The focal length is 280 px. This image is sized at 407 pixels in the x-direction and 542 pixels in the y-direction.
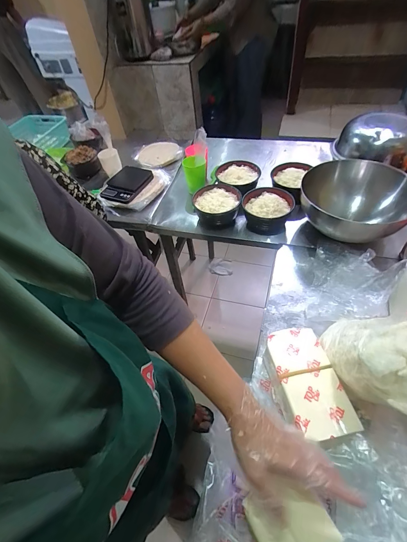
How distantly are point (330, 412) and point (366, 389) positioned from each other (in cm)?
6.7

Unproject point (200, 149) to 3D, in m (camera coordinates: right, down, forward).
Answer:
(-0.010, -0.384, 0.876)

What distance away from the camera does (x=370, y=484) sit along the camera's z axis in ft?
1.368

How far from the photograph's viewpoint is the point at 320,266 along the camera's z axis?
67.2cm

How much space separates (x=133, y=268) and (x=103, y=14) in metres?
1.852

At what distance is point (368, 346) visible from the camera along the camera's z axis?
38.8 centimetres

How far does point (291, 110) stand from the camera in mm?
1963

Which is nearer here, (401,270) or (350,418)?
(350,418)

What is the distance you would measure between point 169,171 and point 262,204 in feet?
1.541

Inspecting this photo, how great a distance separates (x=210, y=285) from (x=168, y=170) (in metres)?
0.727

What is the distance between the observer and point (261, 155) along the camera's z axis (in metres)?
1.078

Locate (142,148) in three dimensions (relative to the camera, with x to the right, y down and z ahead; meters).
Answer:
(-0.262, -0.528, 1.200)

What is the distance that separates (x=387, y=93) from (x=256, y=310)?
5.583 feet

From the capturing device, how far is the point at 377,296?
579 mm

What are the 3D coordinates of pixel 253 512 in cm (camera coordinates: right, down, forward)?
(6.4, 31.4, 36.1)

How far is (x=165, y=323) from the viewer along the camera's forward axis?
1.185ft

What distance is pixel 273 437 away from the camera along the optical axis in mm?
336

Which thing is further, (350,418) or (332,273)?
(332,273)

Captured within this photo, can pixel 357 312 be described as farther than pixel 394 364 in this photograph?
Yes

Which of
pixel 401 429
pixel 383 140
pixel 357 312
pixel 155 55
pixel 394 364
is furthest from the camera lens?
pixel 155 55

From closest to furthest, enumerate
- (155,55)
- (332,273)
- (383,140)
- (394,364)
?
1. (394,364)
2. (332,273)
3. (383,140)
4. (155,55)

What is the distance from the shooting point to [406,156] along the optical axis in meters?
0.772

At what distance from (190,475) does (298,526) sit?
0.801 m
